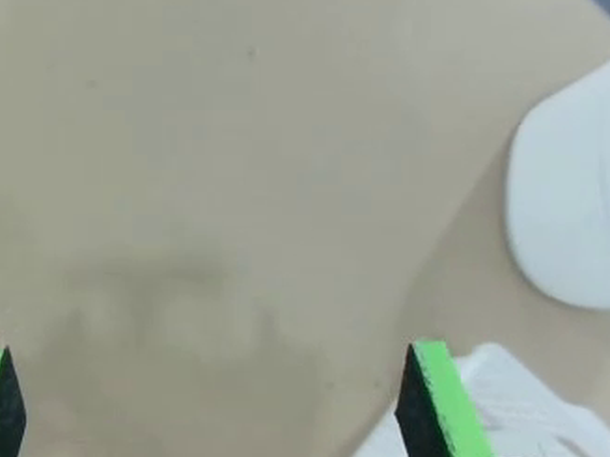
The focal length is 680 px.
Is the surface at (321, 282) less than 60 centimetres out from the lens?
Yes.
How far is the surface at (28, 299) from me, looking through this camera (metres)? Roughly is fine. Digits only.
0.33
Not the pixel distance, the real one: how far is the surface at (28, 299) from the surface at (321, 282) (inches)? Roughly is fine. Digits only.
6
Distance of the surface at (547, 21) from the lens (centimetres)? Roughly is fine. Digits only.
43
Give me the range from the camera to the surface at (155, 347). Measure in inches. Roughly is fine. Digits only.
13
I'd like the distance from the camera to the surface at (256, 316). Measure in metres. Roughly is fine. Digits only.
0.35
